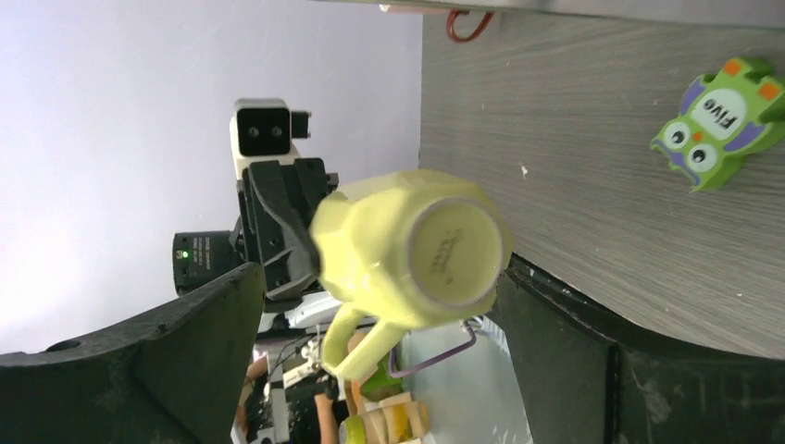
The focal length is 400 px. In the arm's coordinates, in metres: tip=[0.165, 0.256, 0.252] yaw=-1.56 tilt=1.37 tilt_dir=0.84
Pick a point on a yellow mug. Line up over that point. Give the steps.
Yellow mug: at (410, 233)
Spot straight below the gripper: (401, 273)
Offset right in the picture ≈ -0.002 m
Offset up in the picture ≈ 0.014 m
Picture right, in the arm's axes = (cos(yaw), sin(yaw)) = (cos(-1.56), sin(-1.56)) = (0.011, -1.000)
Picture up, in the arm's axes = (-sin(yaw), cos(yaw)) = (1.000, 0.011)
Move = offset right * picture right + offset up * picture up = -0.002 * (0.011, -1.000) + 0.014 * (1.000, 0.011) = (0.014, 0.002) m
Goal = tip + move = (0.165, 0.256) + (0.014, 0.002) = (0.179, 0.258) m
Length of the move = sqrt(0.014^2 + 0.002^2) = 0.014 m
Lined up already (within 0.02 m)? 0.014 < 0.02, so yes
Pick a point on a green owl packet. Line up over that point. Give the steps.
Green owl packet: at (726, 127)
Spot straight below the gripper: (401, 273)
Offset right in the picture ≈ -0.035 m (as if seen from straight overhead; perspective puts the point's pixel right of the landing spot)
Offset up in the picture ≈ 0.062 m
Picture right, in the arm's axes = (cos(yaw), sin(yaw)) = (cos(-1.56), sin(-1.56)) = (0.011, -1.000)
Picture up, in the arm's axes = (-sin(yaw), cos(yaw)) = (1.000, 0.011)
Move = offset right * picture right + offset up * picture up = -0.035 * (0.011, -1.000) + 0.062 * (1.000, 0.011) = (0.062, 0.036) m
Goal = tip + move = (0.165, 0.256) + (0.062, 0.036) = (0.227, 0.292) m
Length of the move = sqrt(0.062^2 + 0.036^2) = 0.072 m
Lined up already (within 0.02 m)? 0.072 >= 0.02, so no
